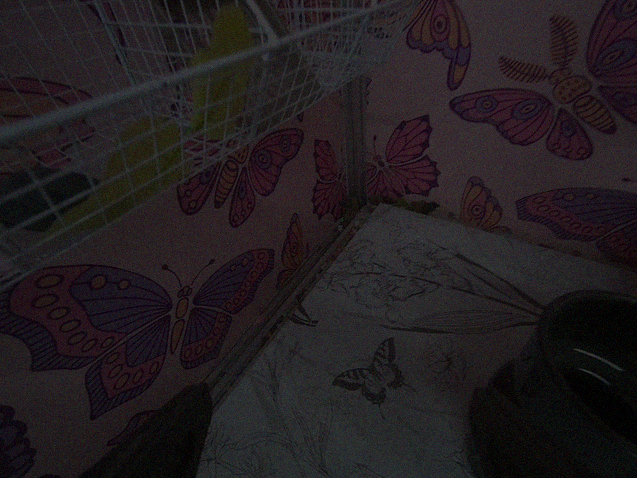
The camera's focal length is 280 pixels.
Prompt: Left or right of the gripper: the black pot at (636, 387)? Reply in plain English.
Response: Aligning the TCP with the black pot at (636, 387) requires a shift to the right.

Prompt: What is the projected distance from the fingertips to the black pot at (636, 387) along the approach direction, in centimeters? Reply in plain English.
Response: The axial distance from the jaws to the black pot at (636, 387) is 5.3 centimetres.

